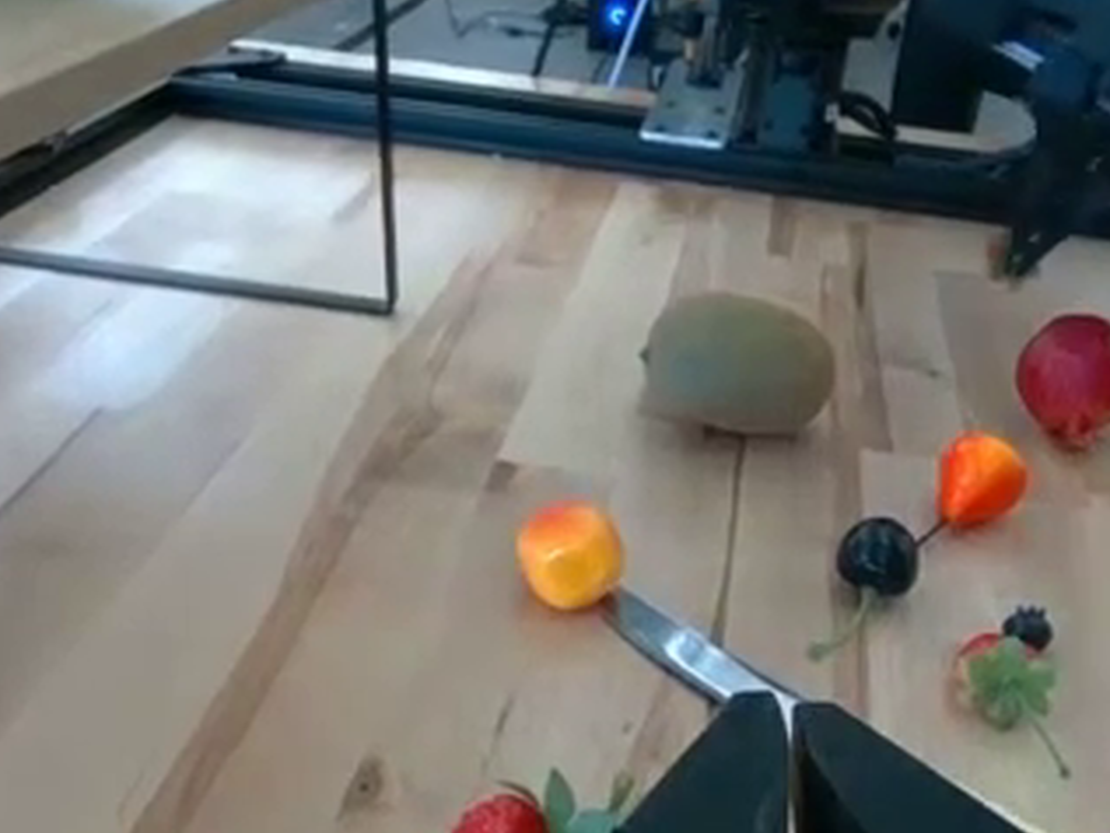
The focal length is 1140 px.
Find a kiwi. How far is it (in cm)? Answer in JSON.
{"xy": [733, 358], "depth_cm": 41.5}
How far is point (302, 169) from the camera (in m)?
0.623
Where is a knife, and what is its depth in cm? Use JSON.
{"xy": [688, 656], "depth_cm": 32.6}
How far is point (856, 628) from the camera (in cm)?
35.0
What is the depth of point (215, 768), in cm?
27.9
